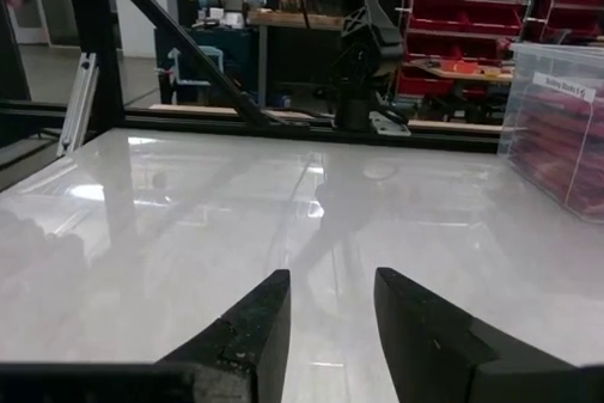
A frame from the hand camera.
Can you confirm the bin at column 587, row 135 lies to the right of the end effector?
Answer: Yes
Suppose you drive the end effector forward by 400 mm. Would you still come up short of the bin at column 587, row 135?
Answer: No
